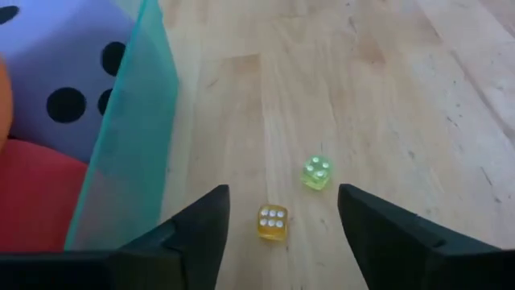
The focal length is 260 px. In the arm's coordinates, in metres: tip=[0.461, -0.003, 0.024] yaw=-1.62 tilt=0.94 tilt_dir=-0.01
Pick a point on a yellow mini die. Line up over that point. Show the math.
Yellow mini die: pixel (273, 223)
Going straight down, the gripper lands at: (283, 208)
Gap right in the image ≈ -0.004 m
Gap up in the image ≈ -0.007 m
Image right, in the arm's axes = (cos(yaw), sin(yaw)) = (cos(-1.62), sin(-1.62)) = (-0.049, -0.999)
Image up, in the arm's axes = (-sin(yaw), cos(yaw)) = (0.999, -0.049)
Move = gap right × image right + gap up × image up = -0.004 × (-0.049, -0.999) + (-0.007) × (0.999, -0.049) = (-0.007, 0.004) m
Target = tip + move = (0.461, -0.003) + (-0.007, 0.004) = (0.454, 0.001) m
Distance to move = √((-0.007)² + 0.004²) = 0.008 m
Lined up before moving (within 0.02 m)? 0.008 < 0.02, so yes
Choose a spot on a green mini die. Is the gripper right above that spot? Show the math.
Green mini die: pixel (316, 172)
Going straight down, the gripper lands at: (283, 208)
Gap right in the image ≈ 0.019 m
Gap up in the image ≈ 0.019 m
Image right, in the arm's axes = (cos(yaw), sin(yaw)) = (cos(-1.62), sin(-1.62)) = (-0.049, -0.999)
Image up, in the arm's axes = (-sin(yaw), cos(yaw)) = (0.999, -0.049)
Move = gap right × image right + gap up × image up = 0.019 × (-0.049, -0.999) + 0.019 × (0.999, -0.049) = (0.018, -0.020) m
Target = tip + move = (0.461, -0.003) + (0.018, -0.020) = (0.479, -0.023) m
Distance to move = √(0.018² + (-0.020)²) = 0.027 m
Lined up (within 0.02 m)? 0.027 ≥ 0.02, so no
